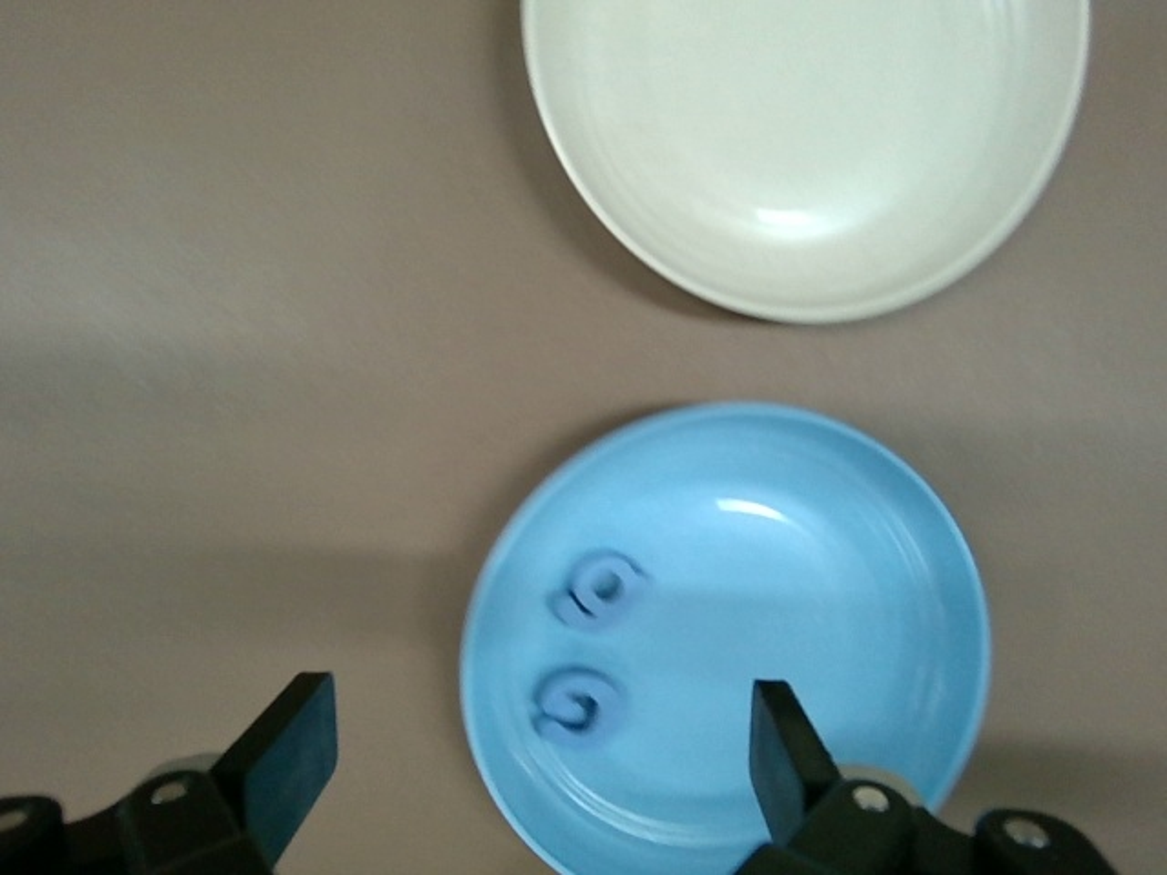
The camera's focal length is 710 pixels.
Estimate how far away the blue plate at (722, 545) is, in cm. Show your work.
Real size ≈ 19.3 cm
Edge pixels: (464, 715), (969, 556)
Size in the image = √((969 - 464)² + (715 - 556)²) = 529 px
Distance = focal length · real size / size in the image = 710 · 19.3 / 529 = 25.9 cm
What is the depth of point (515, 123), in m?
0.26
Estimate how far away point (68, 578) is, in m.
0.26
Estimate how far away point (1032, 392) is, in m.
0.28
